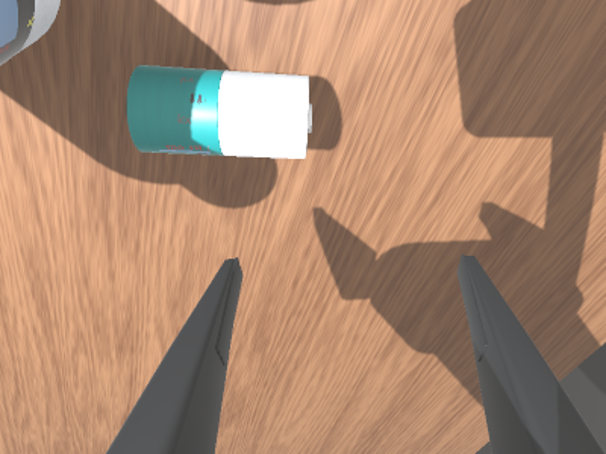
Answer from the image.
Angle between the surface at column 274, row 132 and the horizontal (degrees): 7
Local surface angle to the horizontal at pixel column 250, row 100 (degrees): 47
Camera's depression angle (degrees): 47
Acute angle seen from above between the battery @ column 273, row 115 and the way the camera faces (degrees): 88
